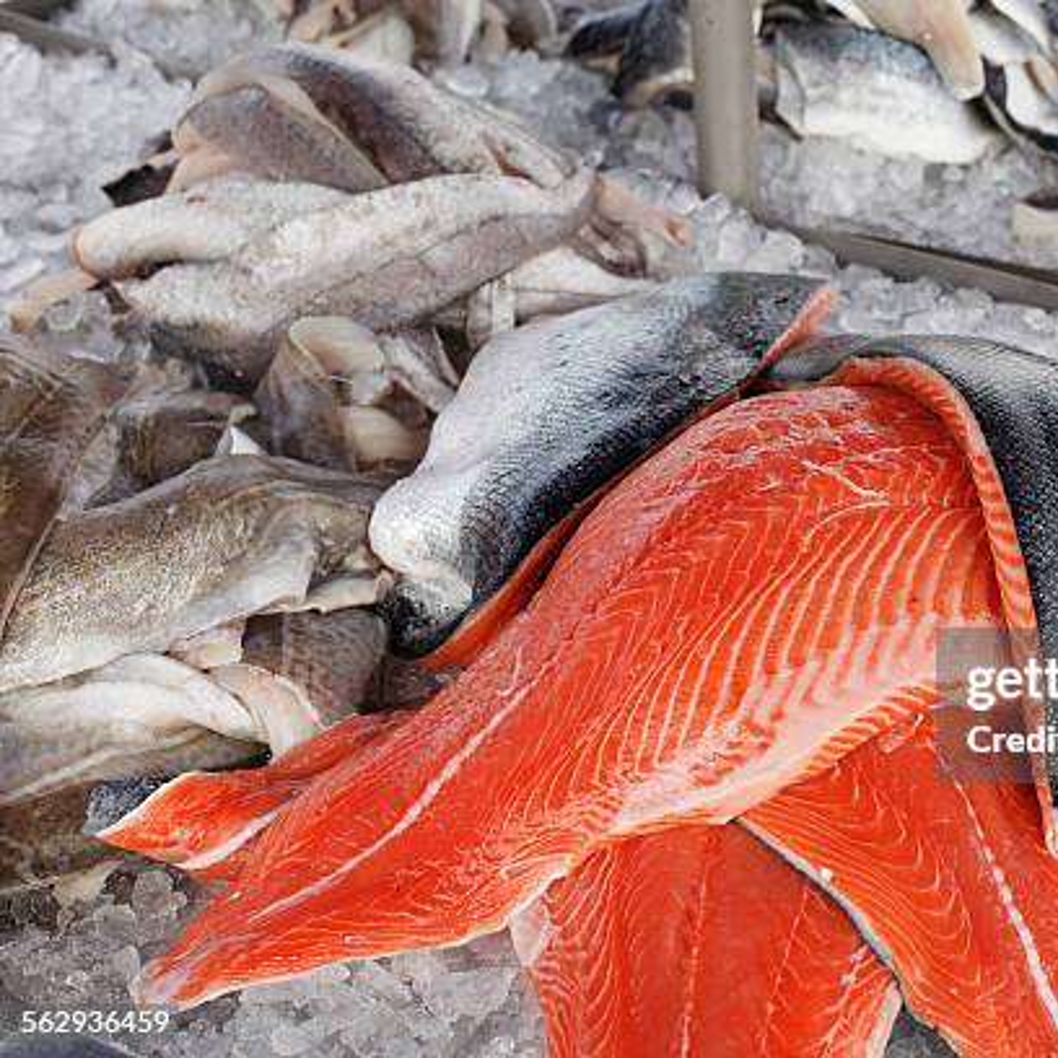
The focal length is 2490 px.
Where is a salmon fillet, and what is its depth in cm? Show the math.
Pixel: (631, 691)
Opposite edges: (156, 1002), (958, 457)
Size in pixels = √((958 - 156)² + (1002 - 457)²) = 970 px
Real size ≈ 47.5 cm
Distance = focal length · real size / size in pixels = 2490 · 47.5 / 970 = 121.9 cm
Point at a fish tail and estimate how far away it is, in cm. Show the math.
Pixel: (237, 802)
Opposite edges: (107, 844), (408, 714)
Size in pixels = √((408 - 107)² + (844 - 714)²) = 328 px
Real size ≈ 17.3 cm
Distance = focal length · real size / size in pixels = 2490 · 17.3 / 328 = 131.3 cm
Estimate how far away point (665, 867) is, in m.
1.246
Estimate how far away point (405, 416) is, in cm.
158.0
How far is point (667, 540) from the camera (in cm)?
124.8
